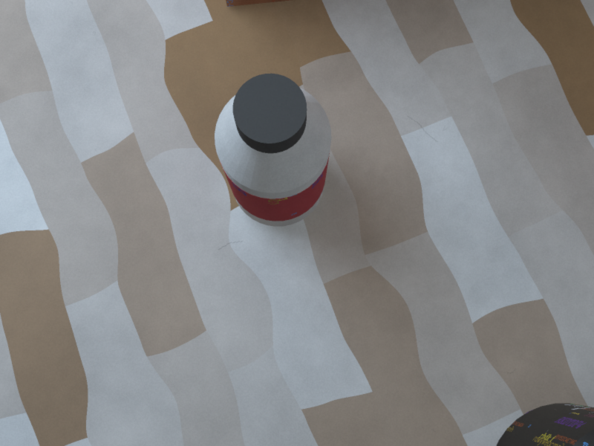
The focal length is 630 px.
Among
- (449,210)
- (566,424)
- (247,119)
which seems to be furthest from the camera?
(449,210)

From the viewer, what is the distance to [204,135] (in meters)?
0.370

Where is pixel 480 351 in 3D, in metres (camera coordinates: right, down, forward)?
(0.100, 0.070, 0.345)

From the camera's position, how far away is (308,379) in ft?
1.121

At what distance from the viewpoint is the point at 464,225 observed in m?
0.359

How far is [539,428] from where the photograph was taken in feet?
0.978

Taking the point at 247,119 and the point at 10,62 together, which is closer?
the point at 247,119

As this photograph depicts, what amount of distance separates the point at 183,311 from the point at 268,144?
5.31 inches

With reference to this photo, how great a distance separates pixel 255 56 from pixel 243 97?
0.436ft

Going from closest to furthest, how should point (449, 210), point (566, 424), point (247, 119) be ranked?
1. point (247, 119)
2. point (566, 424)
3. point (449, 210)

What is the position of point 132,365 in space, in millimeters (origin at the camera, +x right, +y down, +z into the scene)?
(-89, 77, 343)

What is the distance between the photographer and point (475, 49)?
1.247 ft

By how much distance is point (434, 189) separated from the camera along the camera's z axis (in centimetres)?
36.3

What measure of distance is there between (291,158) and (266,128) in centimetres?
2.3

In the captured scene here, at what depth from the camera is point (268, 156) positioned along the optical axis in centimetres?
26.8

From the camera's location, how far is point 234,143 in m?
0.273

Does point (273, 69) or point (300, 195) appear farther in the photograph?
point (273, 69)

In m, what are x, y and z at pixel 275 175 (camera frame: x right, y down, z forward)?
(-0.009, -0.021, 0.275)

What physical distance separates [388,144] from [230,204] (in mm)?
98

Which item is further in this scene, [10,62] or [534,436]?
[10,62]

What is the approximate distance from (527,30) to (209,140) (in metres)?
0.204

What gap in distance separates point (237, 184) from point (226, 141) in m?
0.023

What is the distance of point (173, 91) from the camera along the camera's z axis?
37.5 cm
